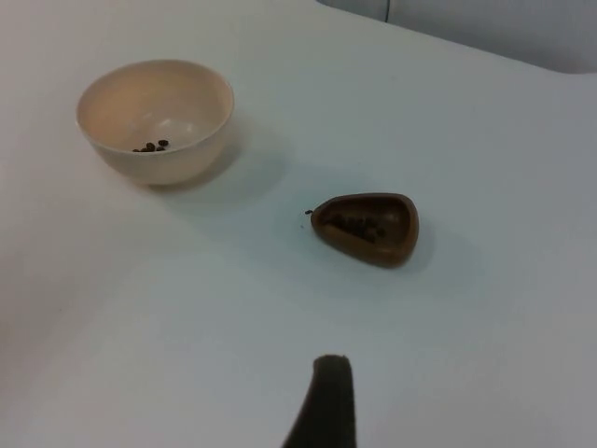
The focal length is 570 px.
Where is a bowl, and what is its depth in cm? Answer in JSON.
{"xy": [177, 102], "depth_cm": 59.4}
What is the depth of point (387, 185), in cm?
55.9
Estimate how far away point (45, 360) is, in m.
0.43
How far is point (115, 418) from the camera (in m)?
0.40
